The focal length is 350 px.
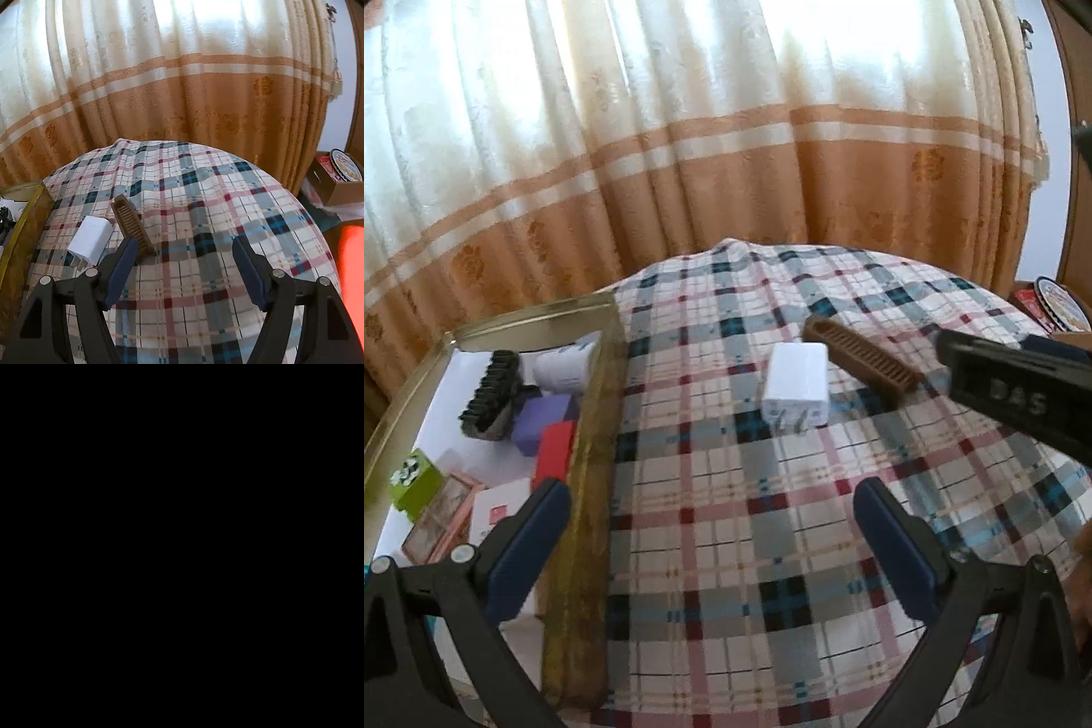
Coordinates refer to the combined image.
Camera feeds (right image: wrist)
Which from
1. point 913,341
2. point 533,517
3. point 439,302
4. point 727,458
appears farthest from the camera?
point 439,302

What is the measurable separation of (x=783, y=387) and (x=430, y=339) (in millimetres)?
797

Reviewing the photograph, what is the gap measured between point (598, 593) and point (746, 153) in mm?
550

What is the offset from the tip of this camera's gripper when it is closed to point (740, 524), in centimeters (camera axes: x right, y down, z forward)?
(1.3, 3.7, 2.7)

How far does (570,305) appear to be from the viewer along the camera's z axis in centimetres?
27.3

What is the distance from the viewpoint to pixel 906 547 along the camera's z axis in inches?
2.70

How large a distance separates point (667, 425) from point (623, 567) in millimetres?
95

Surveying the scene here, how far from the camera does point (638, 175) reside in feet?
1.543

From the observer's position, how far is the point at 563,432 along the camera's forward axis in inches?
6.45

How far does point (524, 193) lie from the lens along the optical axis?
1.475 feet

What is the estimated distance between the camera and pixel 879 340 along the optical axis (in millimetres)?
241

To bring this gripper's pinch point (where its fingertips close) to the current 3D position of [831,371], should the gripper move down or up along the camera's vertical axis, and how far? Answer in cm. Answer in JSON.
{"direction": "up", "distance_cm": 3.7}

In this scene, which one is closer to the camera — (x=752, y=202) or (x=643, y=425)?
(x=643, y=425)

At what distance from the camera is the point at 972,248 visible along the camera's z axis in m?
0.562

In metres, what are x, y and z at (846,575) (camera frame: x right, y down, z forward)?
(0.054, 0.094, 0.126)

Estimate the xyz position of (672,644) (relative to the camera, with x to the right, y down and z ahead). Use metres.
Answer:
(-0.022, 0.121, 0.110)

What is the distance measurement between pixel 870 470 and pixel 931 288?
0.670 ft

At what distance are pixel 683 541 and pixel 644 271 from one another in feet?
1.049

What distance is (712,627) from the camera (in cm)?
11.6

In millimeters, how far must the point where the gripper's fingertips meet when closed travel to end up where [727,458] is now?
61

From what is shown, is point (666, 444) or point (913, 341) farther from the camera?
point (913, 341)

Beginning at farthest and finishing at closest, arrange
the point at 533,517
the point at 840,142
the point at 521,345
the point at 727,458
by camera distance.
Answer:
the point at 840,142, the point at 521,345, the point at 727,458, the point at 533,517

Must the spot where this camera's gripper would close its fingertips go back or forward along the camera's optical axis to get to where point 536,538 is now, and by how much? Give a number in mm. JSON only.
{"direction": "back", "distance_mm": 54}

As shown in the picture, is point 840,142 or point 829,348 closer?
point 829,348

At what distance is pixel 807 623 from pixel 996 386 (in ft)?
0.387

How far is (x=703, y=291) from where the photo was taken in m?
0.329

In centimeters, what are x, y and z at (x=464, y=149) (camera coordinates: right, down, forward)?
(-50.1, -42.9, 41.6)
